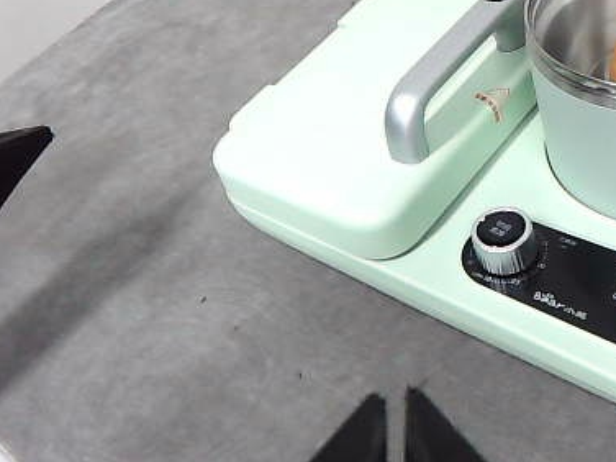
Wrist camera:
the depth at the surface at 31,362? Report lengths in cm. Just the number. 55.8
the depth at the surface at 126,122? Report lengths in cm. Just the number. 74.0
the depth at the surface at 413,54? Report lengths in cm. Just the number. 49.1
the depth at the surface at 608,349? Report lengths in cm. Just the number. 33.4
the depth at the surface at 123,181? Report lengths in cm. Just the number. 67.3
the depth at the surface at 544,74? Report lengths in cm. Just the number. 36.0
